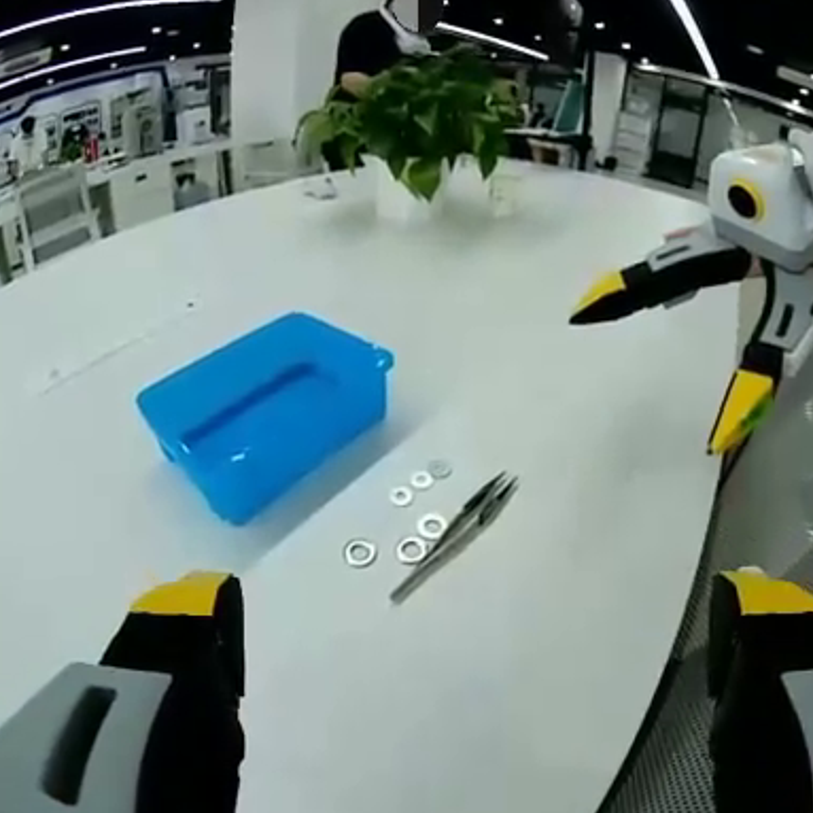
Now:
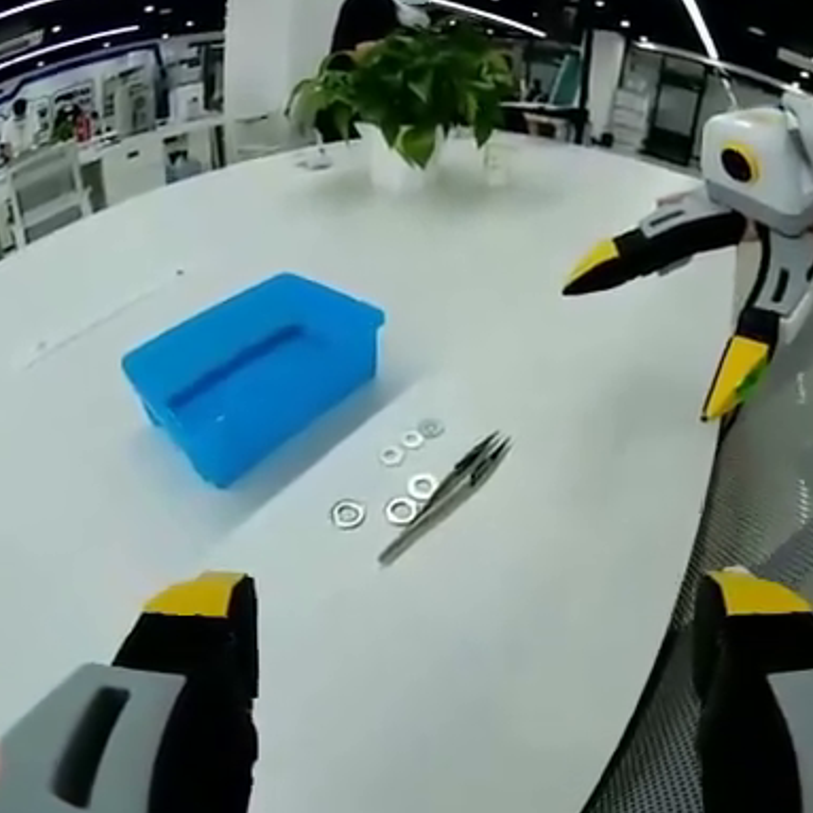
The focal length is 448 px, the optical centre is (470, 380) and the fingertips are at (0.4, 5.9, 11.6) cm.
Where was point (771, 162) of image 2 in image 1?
[776, 199]
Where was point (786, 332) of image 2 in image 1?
[790, 365]
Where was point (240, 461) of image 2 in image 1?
[255, 499]
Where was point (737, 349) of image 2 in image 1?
[742, 382]
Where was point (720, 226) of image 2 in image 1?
[725, 261]
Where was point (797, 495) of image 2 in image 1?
[798, 528]
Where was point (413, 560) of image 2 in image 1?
[424, 598]
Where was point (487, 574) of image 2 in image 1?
[494, 610]
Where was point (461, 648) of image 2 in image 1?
[470, 680]
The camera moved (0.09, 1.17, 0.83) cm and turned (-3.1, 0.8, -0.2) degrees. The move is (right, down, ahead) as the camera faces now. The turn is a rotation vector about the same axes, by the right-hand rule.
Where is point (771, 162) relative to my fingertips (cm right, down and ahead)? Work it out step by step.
Same point in image 1: (776, 199)
Lens distortion: too large to triangulate
Depth ~ 18.0 cm
Right of the camera ~ 16.3 cm
Down from the camera ~ -11.8 cm
Offset = (right, down, depth) - fingertips = (16.3, -11.8, 18.0) - (0.4, 5.9, 11.6) = (15.9, -17.7, 6.4) cm
Would the fingertips close on that exact spot? no
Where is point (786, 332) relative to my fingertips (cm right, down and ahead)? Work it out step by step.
Same point in image 1: (790, 365)
Lens distortion: too large to triangulate
Depth ~ 20.7 cm
Right of the camera ~ 17.9 cm
Down from the camera ~ -2.7 cm
Offset = (right, down, depth) - fingertips = (17.9, -2.7, 20.7) - (0.4, 5.9, 11.6) = (17.5, -8.6, 9.1) cm
Would the fingertips close on that exact spot? no
